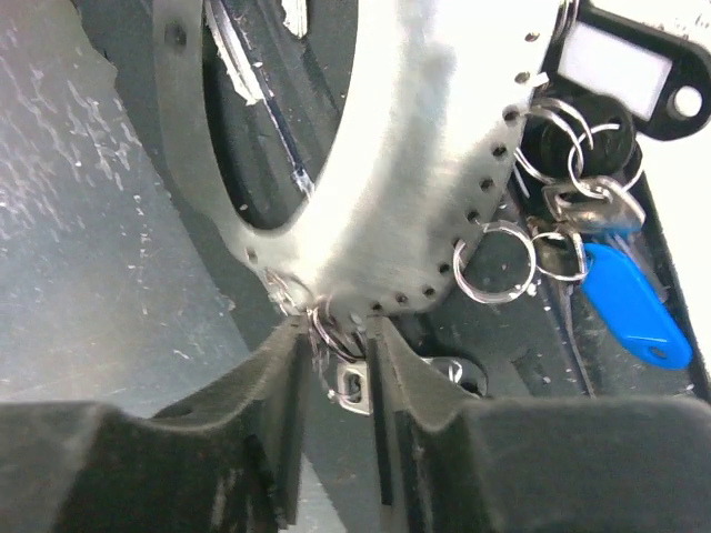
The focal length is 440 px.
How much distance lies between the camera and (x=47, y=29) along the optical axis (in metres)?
0.173

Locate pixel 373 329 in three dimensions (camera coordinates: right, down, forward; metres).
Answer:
(0.004, 0.017, 0.125)

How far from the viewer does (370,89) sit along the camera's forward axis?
125 mm

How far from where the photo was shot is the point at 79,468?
31 mm

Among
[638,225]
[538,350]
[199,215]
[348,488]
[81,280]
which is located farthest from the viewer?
[81,280]

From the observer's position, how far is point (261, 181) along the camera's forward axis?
0.155 meters

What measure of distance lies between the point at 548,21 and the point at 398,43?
37 millimetres

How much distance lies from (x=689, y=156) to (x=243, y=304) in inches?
6.11

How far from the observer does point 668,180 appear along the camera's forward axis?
0.350 feet

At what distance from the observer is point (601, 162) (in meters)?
0.112

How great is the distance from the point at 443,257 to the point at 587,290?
0.140ft

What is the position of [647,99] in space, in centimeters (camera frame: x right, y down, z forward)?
(6.9, -4.1, 10.3)

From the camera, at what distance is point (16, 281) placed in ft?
0.838

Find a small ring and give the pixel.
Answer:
(324, 331)

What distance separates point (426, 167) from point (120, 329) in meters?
0.186

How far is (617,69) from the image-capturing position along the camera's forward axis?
103 millimetres

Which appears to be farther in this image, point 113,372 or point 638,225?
point 113,372

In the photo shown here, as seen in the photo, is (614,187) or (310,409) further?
(310,409)
